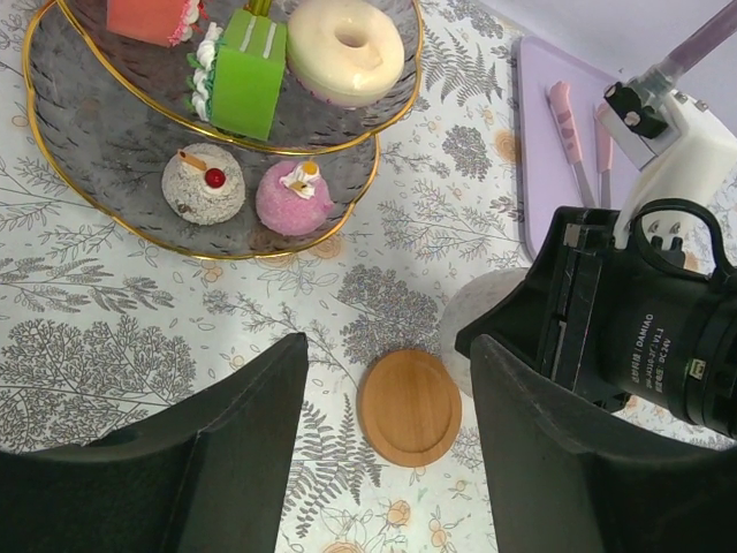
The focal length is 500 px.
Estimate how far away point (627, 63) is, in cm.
67.1
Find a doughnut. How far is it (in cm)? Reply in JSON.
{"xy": [346, 48], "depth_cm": 27.0}
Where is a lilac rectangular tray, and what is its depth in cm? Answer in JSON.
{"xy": [546, 66], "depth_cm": 60.2}
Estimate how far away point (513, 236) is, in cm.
49.6
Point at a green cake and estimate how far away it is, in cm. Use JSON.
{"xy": [237, 60], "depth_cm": 22.3}
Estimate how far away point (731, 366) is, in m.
0.171
